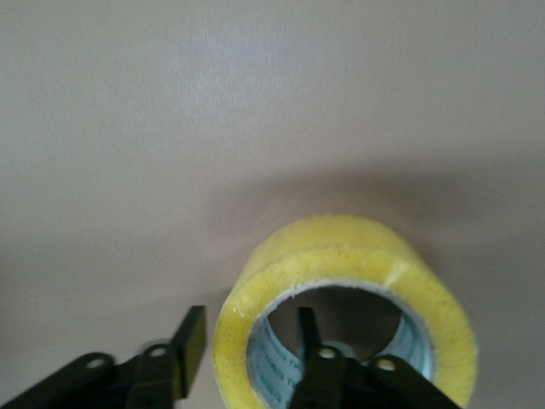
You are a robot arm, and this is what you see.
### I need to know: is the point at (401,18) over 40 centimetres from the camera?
no

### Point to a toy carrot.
I can't tell, because I don't see any toy carrot.

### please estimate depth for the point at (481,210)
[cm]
Depth: 16.7 centimetres.

